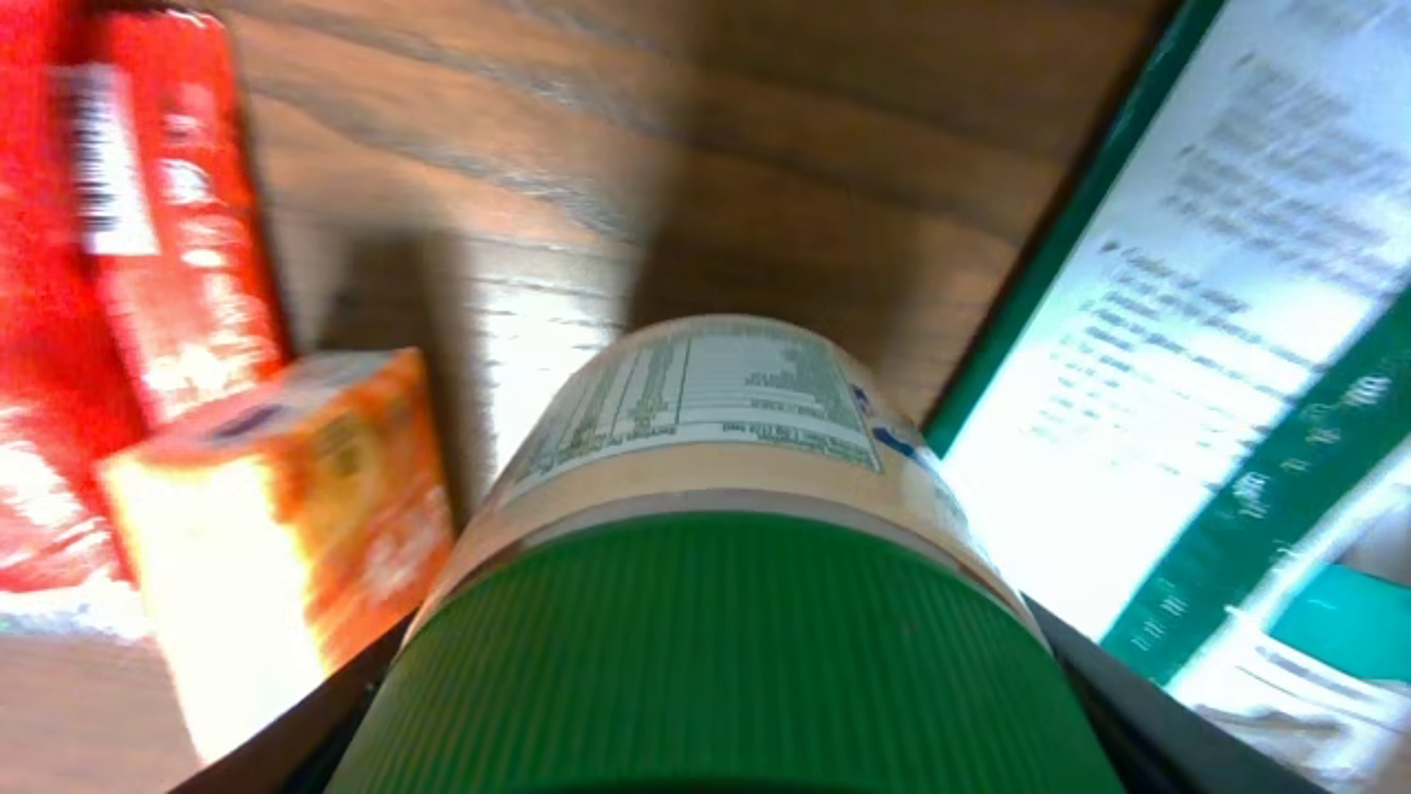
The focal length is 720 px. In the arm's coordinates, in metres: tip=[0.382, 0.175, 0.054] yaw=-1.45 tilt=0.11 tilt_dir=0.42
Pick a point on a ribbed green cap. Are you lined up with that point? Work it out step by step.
Ribbed green cap: pixel (713, 651)
Spot straight below the gripper: (708, 473)
Offset right in the picture ≈ 0.002 m
Offset up in the picture ≈ 0.028 m (measured in the arm's xy plane; from this camera angle, the point appears below the landing spot)
Picture right, in the arm's axes = (cos(yaw), sin(yaw)) = (cos(-1.45), sin(-1.45)) = (0.121, -0.993)
Picture up, in the arm's axes = (-sin(yaw), cos(yaw)) = (0.993, 0.121)
Move = offset right × picture right + offset up × picture up = 0.002 × (0.121, -0.993) + 0.028 × (0.993, 0.121) = (0.028, 0.001) m
Target = tip + move = (0.382, 0.175) + (0.028, 0.001) = (0.410, 0.176) m
Length of the move = √(0.028² + 0.001²) = 0.028 m
Lined up (within 0.02 m)? 0.028 ≥ 0.02, so no
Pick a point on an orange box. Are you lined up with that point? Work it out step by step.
Orange box: pixel (281, 517)
Spot straight below the gripper: (708, 473)
Offset right in the picture ≈ -0.062 m
Offset up in the picture ≈ 0.012 m (measured in the arm's xy plane; from this camera angle, the point appears below the landing spot)
Picture right, in the arm's axes = (cos(yaw), sin(yaw)) = (cos(-1.45), sin(-1.45)) = (0.121, -0.993)
Picture up, in the arm's axes = (-sin(yaw), cos(yaw)) = (0.993, 0.121)
Move = offset right × picture right + offset up × picture up = -0.062 × (0.121, -0.993) + 0.012 × (0.993, 0.121) = (0.004, 0.063) m
Target = tip + move = (0.382, 0.175) + (0.004, 0.063) = (0.386, 0.238) m
Length of the move = √(0.004² + 0.063²) = 0.063 m
Lined up (within 0.02 m)? 0.063 ≥ 0.02, so no
